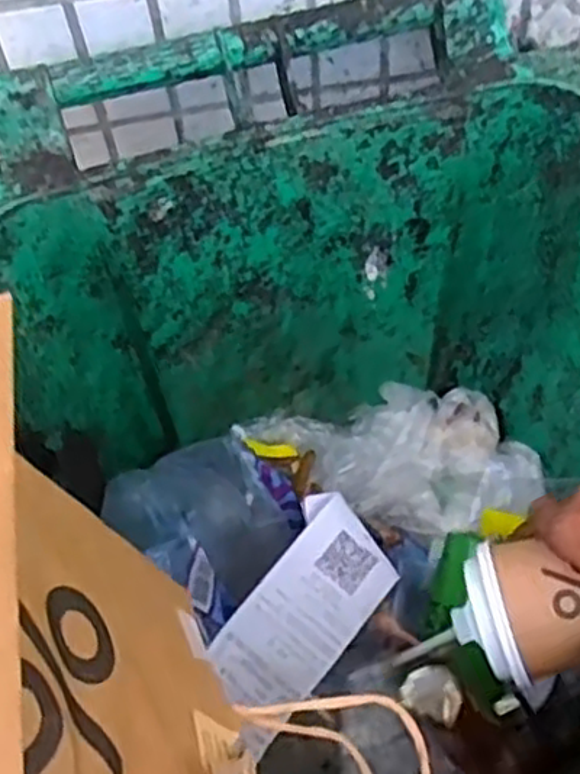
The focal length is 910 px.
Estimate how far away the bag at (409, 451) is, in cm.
81.0
